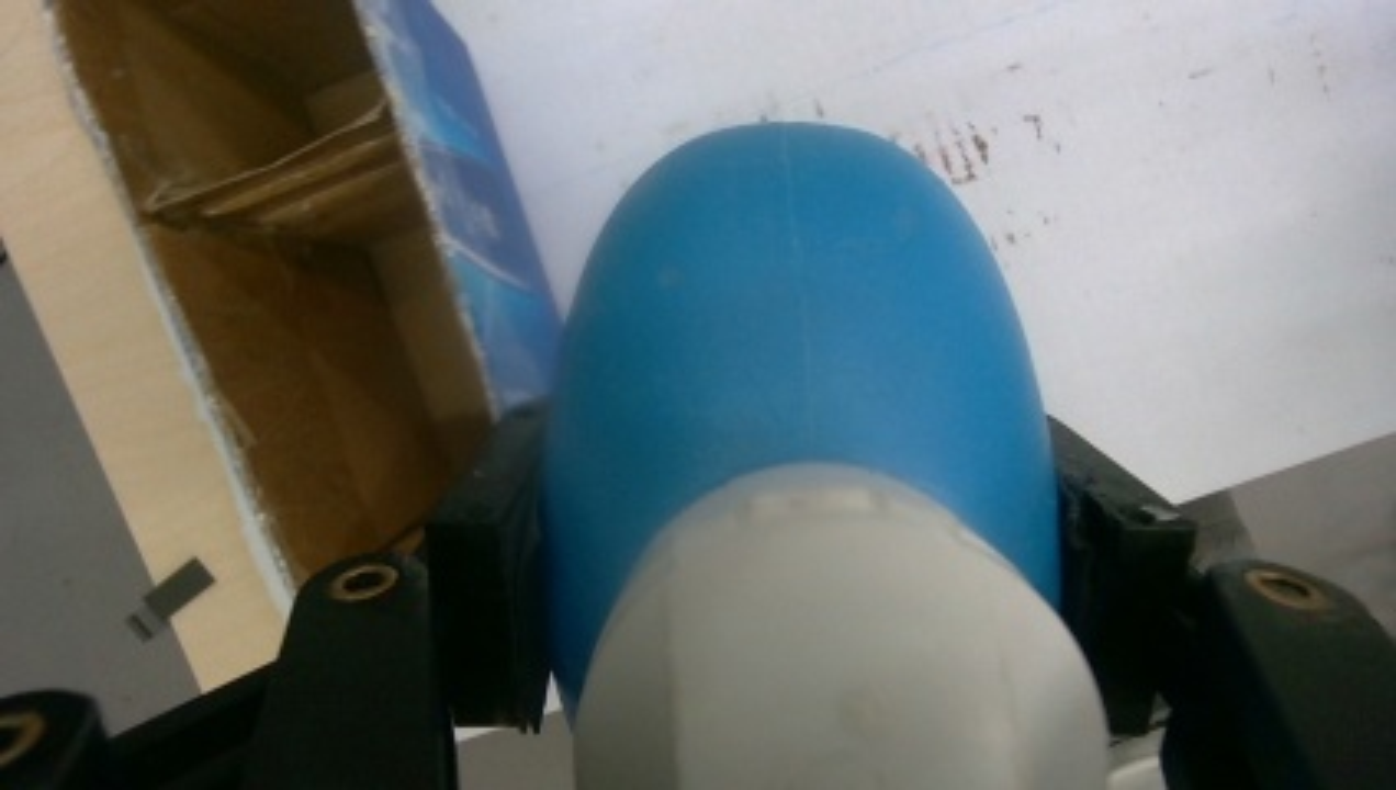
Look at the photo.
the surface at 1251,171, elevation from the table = 0 in
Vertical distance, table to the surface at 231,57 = 3 in
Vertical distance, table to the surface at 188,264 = 6 in
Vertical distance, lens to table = 17 in
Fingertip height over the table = 12 in
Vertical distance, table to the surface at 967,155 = 0 in
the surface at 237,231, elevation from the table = 5 in
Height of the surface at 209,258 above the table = 6 in
